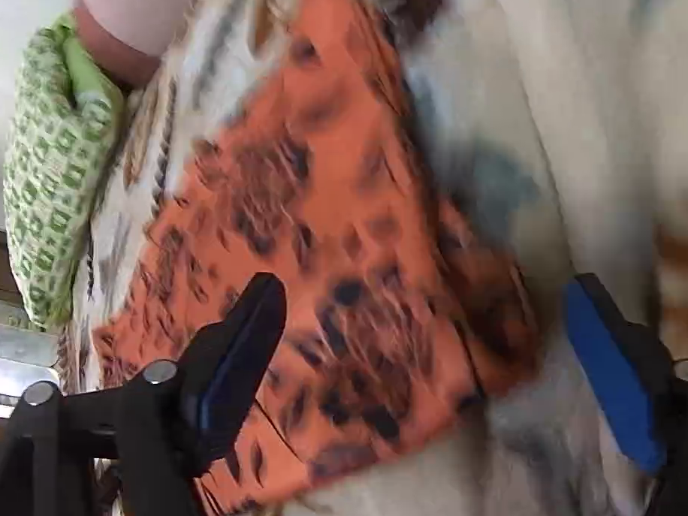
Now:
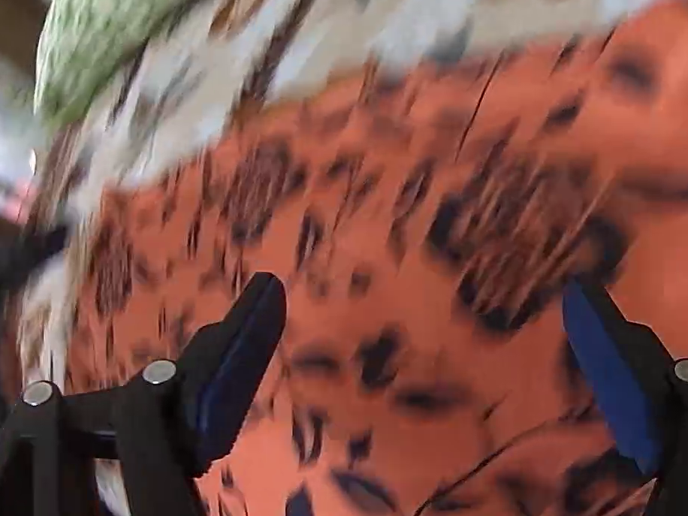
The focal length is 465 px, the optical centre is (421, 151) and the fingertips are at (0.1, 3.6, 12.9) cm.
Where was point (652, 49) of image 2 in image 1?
[308, 33]
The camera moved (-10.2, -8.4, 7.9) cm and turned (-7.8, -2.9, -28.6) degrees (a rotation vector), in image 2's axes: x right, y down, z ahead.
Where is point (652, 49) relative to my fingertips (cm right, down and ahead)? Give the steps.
Same point in image 1: (308, 33)
Lens distortion: too large to triangulate
Estimated depth ~ 18.4 cm
Right of the camera ~ 10.2 cm
Down from the camera ~ -4.5 cm
From the fingertips = (right, down, depth) - fingertips = (10.2, -4.5, 18.4) - (0.1, 3.6, 12.9) = (10.1, -8.1, 5.5) cm
Between the fingers? no
